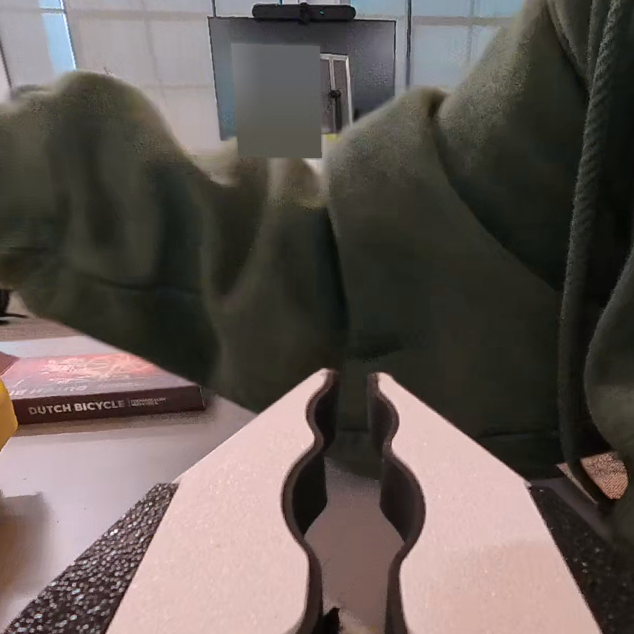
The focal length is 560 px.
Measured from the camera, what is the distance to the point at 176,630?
6.5cm

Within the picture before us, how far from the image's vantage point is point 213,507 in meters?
0.087

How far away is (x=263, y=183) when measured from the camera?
297 millimetres

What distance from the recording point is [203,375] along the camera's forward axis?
0.314 metres

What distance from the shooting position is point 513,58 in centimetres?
26.7

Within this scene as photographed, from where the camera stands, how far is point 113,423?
0.408m

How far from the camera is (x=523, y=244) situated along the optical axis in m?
0.272

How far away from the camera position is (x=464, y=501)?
0.284 feet

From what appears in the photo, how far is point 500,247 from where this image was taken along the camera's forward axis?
274 millimetres
